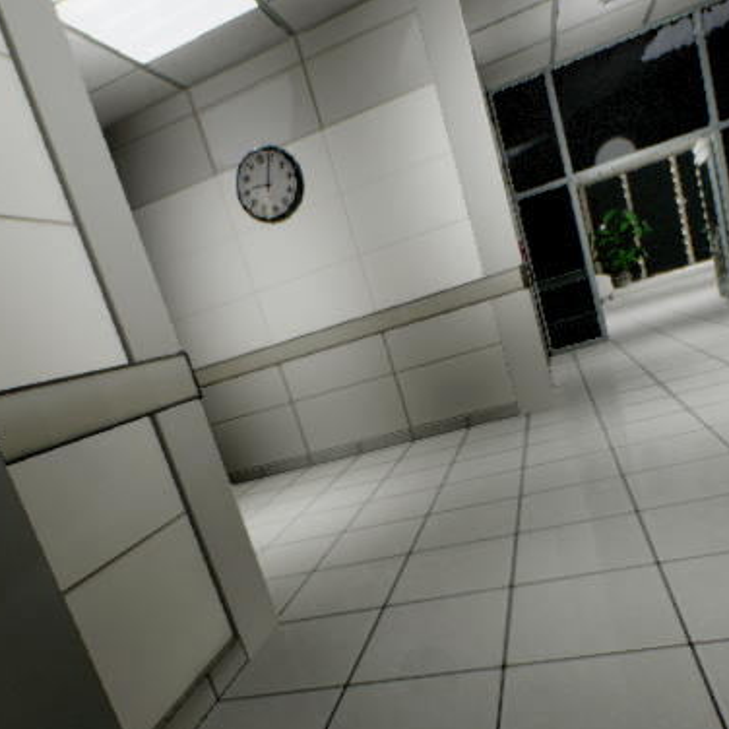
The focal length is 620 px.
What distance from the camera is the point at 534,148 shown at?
800 centimetres

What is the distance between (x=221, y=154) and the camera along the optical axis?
18.2 ft

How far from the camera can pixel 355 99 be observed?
17.0 ft

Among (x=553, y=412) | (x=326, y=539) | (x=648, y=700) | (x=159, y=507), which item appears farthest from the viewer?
(x=553, y=412)

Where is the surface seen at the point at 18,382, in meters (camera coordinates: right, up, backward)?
(-0.92, -0.06, -1.68)

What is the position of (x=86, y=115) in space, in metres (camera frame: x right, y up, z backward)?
(-0.95, 0.82, -2.31)

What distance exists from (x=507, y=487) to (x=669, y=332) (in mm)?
4820

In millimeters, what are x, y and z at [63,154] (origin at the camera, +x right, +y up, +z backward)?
(-953, 642, -2125)

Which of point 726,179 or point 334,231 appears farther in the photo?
point 726,179

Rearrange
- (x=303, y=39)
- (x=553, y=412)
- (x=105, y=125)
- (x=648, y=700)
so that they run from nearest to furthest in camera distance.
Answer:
(x=648, y=700) → (x=553, y=412) → (x=303, y=39) → (x=105, y=125)

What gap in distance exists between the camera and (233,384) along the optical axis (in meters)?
5.80

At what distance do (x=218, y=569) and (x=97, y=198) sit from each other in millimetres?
1332

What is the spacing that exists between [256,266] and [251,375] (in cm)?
95

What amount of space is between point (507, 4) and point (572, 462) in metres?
4.35

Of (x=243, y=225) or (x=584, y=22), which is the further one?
(x=584, y=22)

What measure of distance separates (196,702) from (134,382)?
1.05m

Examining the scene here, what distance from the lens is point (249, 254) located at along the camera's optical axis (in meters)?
5.59

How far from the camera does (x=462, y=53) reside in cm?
492

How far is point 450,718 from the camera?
59.3 inches

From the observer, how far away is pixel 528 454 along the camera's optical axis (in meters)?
3.84

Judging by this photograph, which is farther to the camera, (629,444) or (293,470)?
(293,470)

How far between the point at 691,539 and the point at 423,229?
3553 millimetres

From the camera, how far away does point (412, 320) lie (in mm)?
5225
